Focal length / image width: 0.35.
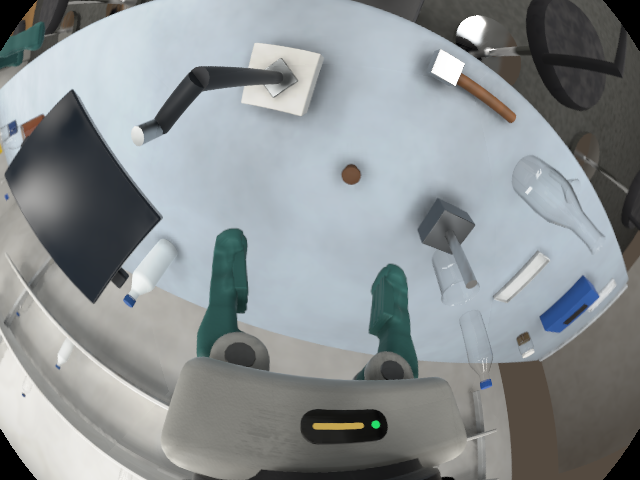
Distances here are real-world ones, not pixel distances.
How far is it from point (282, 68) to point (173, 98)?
21.8 cm

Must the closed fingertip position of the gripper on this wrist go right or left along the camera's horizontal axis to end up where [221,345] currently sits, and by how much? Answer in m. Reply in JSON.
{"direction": "left", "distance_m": 0.026}

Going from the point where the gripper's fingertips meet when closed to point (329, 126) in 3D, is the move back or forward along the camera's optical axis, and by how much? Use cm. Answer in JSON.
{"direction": "forward", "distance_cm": 26.0}

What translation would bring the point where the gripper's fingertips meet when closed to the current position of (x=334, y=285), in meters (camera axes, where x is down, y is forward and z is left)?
(0.125, 0.542, -0.047)

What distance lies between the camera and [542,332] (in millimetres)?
797

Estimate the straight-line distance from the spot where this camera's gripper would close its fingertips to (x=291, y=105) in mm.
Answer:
300

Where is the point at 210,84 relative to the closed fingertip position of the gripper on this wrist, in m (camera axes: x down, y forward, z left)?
(-0.132, 0.006, 0.081)

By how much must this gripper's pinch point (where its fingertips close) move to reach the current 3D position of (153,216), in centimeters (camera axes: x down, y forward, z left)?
(-2.9, 0.1, 11.1)

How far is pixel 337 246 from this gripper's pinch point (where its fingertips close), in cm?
44.6

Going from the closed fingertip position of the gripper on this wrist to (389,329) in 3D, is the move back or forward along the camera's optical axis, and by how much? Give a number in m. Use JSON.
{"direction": "back", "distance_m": 0.035}

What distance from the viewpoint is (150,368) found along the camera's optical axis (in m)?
1.056

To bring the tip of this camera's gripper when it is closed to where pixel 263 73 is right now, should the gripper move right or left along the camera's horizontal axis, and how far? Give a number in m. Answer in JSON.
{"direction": "left", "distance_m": 0.064}

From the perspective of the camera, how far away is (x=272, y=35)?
0.901ft

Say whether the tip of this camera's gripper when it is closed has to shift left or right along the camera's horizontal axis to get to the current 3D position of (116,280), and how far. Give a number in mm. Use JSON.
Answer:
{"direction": "left", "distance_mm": 149}

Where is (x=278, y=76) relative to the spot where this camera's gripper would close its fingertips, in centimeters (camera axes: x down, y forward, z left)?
(-24.8, 13.7, 5.6)

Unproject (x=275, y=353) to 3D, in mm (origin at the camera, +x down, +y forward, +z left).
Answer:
(842, 1492, 330)

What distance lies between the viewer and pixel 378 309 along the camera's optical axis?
0.098m

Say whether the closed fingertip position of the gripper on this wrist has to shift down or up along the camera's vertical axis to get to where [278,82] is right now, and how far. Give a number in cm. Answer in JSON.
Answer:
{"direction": "up", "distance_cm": 24.9}

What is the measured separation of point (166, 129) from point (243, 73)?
9.2 cm
